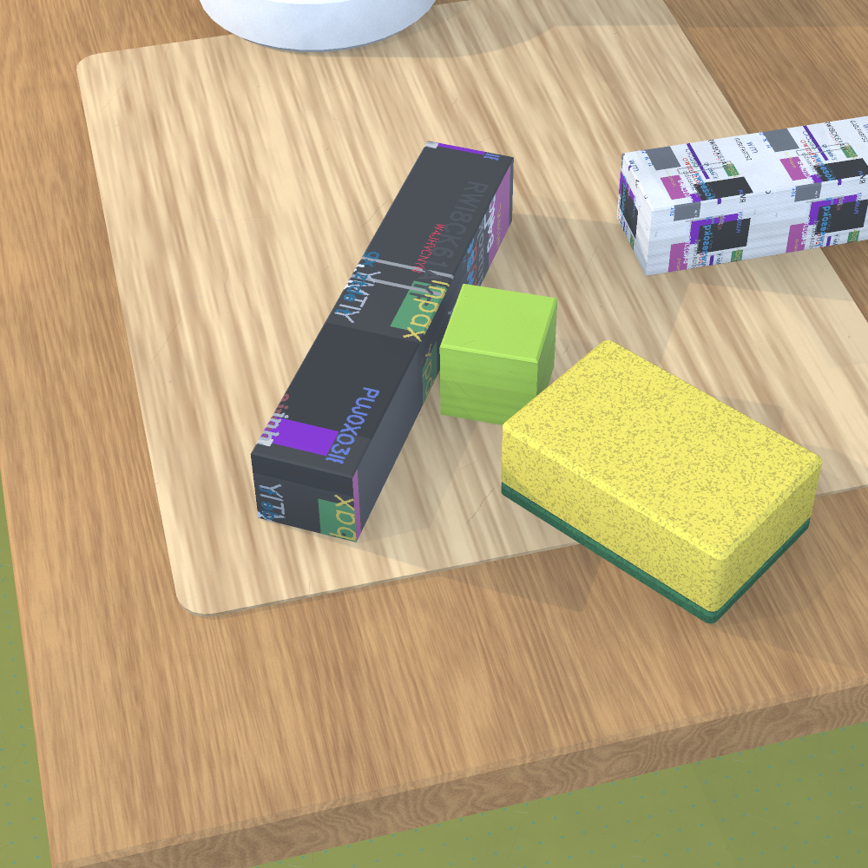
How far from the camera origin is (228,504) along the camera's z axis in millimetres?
696

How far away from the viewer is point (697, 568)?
0.636m

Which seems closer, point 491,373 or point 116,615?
point 116,615

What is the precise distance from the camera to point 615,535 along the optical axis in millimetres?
659

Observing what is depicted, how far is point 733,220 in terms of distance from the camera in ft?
2.554

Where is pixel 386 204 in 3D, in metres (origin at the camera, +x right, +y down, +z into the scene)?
(-0.022, -0.107, 0.829)

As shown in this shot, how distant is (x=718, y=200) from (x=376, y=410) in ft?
0.636

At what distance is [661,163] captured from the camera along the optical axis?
2.580ft

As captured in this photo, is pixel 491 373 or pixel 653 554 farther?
pixel 491 373

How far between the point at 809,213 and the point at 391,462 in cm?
22.8

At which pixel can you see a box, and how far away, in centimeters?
(382, 345), 70.5 centimeters

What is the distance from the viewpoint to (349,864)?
137.3cm

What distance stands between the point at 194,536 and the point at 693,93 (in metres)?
0.369

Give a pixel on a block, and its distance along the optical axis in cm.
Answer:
(496, 353), 69.8 cm

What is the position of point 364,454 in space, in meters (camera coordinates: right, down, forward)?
(-0.026, 0.008, 0.664)

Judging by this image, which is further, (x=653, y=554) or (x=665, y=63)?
(x=665, y=63)

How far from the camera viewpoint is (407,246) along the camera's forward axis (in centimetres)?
74.8

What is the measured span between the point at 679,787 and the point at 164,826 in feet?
2.905

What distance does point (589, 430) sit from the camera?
26.30 inches
